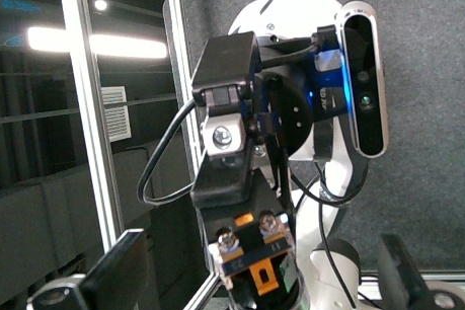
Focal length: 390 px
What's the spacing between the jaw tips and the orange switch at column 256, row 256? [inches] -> My estimate: 0.6 inches.
